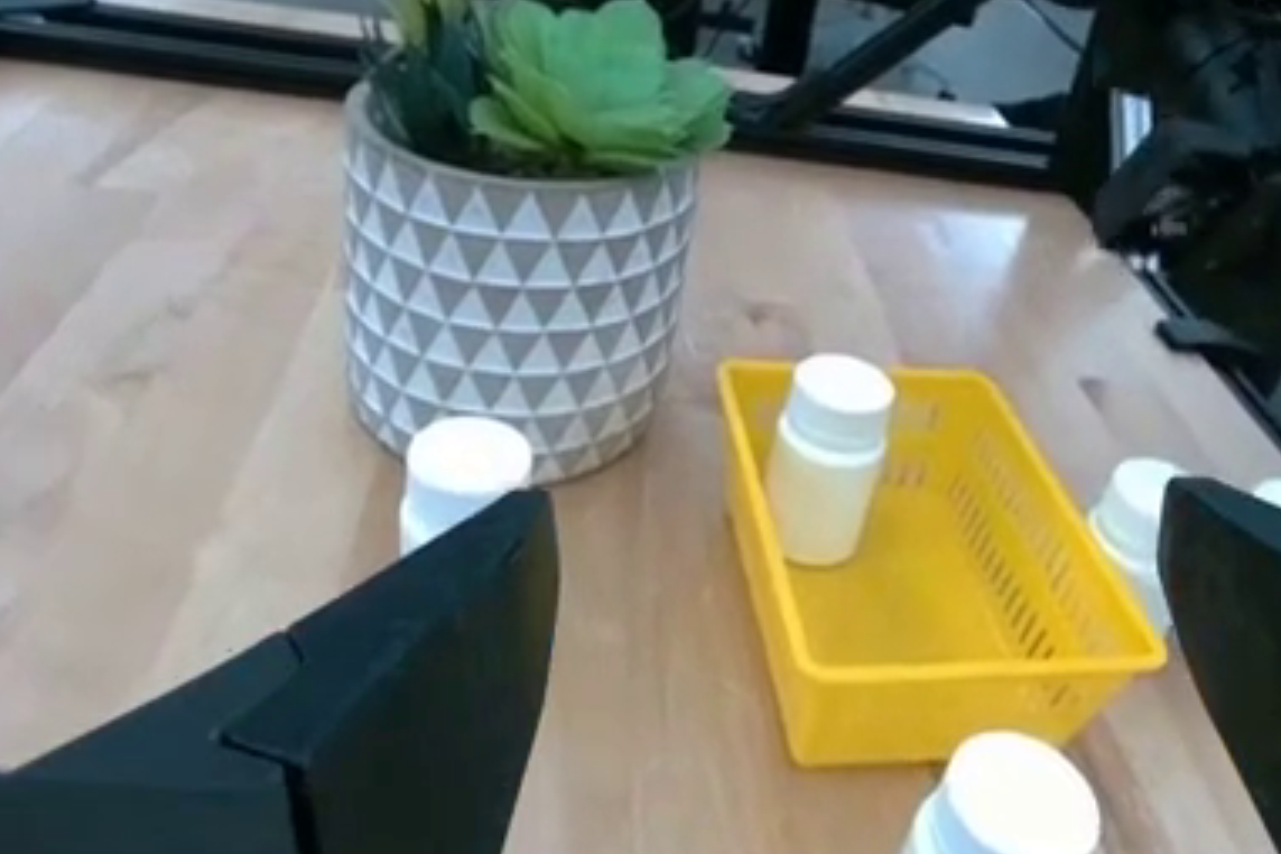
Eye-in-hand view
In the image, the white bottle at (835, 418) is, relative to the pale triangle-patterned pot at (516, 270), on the right.
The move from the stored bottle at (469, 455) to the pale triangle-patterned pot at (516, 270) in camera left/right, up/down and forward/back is 0cm to the right, 6cm up and 5cm forward.
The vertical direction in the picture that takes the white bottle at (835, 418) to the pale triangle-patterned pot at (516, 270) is up.
